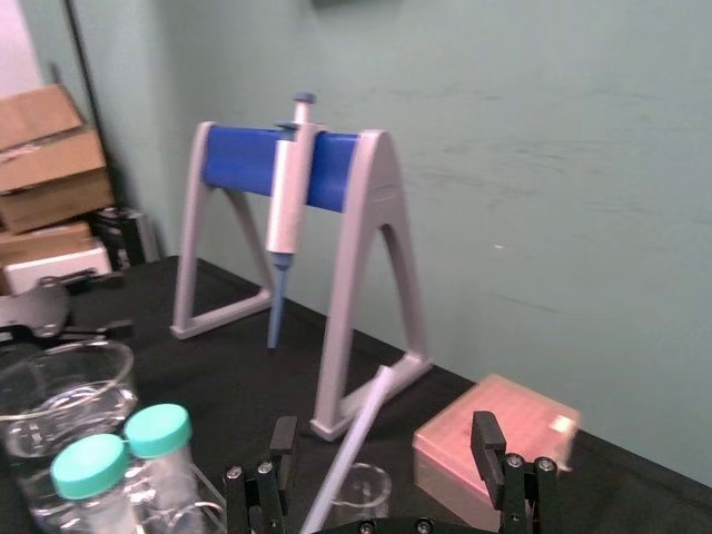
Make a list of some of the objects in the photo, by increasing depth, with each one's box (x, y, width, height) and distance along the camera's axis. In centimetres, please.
clear vial with teal cap: [50, 434, 88, 100], 22.3 cm
clear vial with teal cap: [123, 404, 76, 110], 24.7 cm
small glass beaker: [329, 463, 63, 63], 32.0 cm
pink pipette tip box: [414, 375, 166, 156], 34.6 cm
blue and gray pipette stand: [171, 122, 261, 319], 36.0 cm
white and blue micropipette: [266, 93, 58, 257], 38.5 cm
white box: [3, 240, 108, 55], 147.2 cm
brown cardboard box: [0, 85, 113, 149], 150.8 cm
brown cardboard box: [0, 221, 95, 45], 156.1 cm

